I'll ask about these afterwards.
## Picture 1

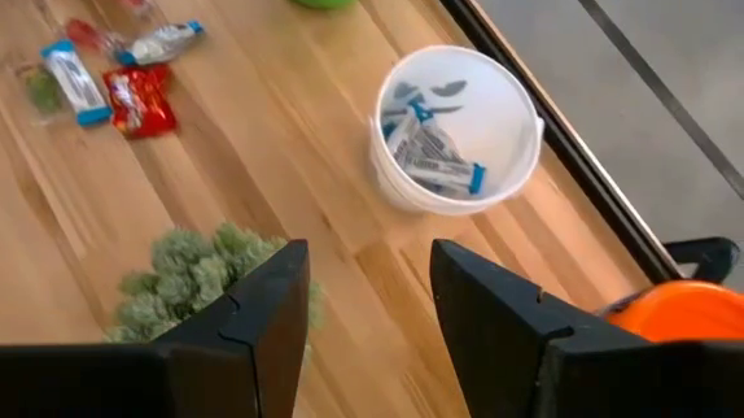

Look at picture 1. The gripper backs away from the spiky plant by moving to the right.
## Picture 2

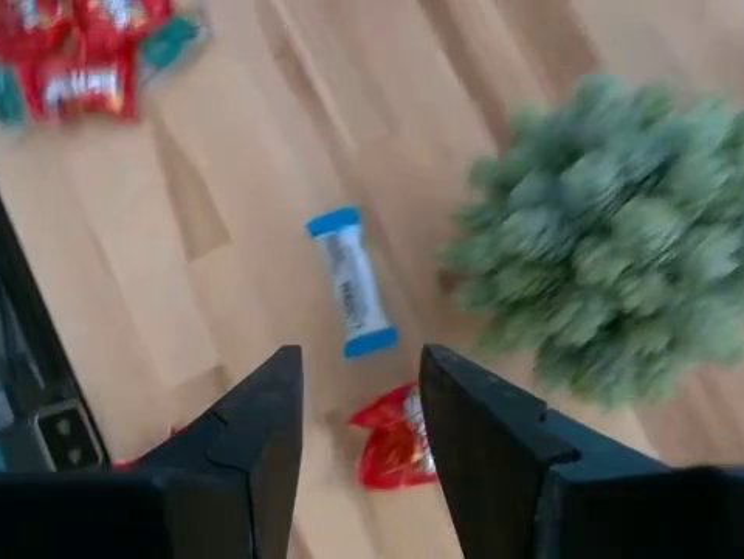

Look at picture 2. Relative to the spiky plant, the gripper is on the left.
